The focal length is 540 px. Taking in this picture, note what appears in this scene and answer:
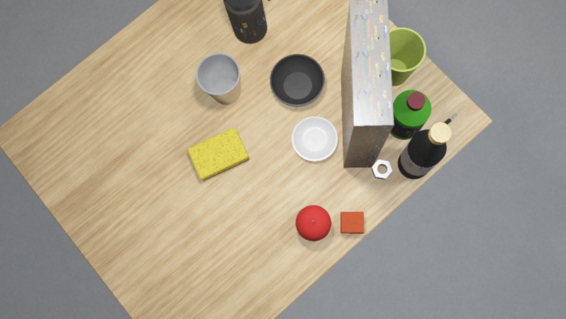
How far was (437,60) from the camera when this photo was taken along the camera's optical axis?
202.4 cm

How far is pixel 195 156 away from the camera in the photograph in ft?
3.318

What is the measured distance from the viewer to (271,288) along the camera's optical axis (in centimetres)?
97.9

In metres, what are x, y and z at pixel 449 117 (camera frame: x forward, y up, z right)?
(1.023, 0.080, 0.318)

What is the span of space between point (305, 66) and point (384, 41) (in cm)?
31.7

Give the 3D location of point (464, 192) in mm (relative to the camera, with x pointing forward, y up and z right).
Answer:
(1916, -119, 651)

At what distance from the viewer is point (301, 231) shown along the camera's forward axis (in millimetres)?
950

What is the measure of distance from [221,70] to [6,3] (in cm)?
159.6

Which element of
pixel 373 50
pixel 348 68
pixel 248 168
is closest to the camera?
pixel 373 50

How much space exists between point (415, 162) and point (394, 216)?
106.4cm

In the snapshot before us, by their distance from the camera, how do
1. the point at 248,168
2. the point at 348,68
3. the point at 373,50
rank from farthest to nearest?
the point at 248,168, the point at 348,68, the point at 373,50

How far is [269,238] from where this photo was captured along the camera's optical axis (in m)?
0.998

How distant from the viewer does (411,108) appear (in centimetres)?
89.3

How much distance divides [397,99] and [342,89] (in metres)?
0.105

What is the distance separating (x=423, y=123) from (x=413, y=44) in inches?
6.10

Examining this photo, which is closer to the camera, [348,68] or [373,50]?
[373,50]

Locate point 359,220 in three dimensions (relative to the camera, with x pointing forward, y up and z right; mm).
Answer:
(970, -110, 139)

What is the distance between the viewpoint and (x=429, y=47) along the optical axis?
2038mm

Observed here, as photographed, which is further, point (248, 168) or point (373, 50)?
point (248, 168)

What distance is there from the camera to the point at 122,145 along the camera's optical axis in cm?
105.3

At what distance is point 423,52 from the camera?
94.4cm

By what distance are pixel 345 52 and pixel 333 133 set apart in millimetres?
192
